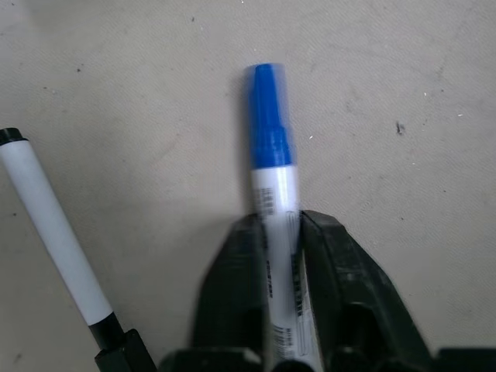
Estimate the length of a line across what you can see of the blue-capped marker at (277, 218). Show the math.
Physical span ≈ 1.2 cm
Endpoints: (262, 221), (299, 216)
Span in the image = √((299 − 262)² + (221 − 216)²) = 37 px
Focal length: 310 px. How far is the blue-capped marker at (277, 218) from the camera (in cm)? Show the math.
Distance = focal length × physical span / span in the image = 310 × 1.2 / 37 = 10.1 cm
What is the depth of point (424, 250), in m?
0.118
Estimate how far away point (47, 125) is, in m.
0.105
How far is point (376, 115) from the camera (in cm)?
11.1
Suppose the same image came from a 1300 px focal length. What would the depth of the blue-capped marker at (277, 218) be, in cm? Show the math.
Distance = focal length × physical span / span in the image = 1300 × 1.2 / 37 = 42.2 cm
